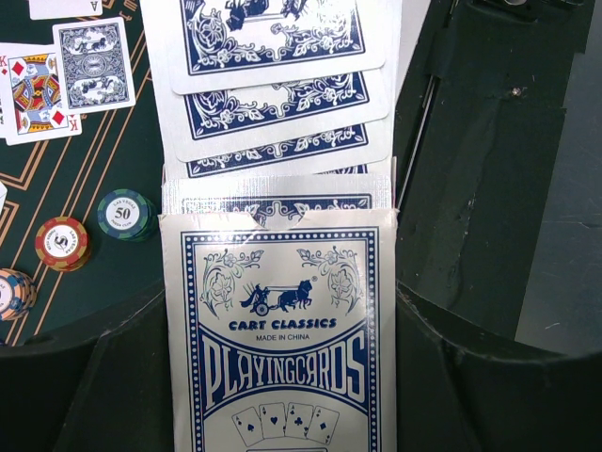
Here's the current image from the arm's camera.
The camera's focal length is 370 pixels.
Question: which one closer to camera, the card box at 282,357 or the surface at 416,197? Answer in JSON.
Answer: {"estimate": "card box at 282,357"}

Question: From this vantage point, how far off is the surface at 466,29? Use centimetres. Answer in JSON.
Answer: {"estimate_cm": 37.5}

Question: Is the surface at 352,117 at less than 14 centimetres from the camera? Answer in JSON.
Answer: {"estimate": true}

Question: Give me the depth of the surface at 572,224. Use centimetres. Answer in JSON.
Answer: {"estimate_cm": 35.5}

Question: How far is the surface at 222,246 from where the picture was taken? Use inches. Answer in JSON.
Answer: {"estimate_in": 4.0}

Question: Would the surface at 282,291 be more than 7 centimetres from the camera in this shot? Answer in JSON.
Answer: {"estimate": true}

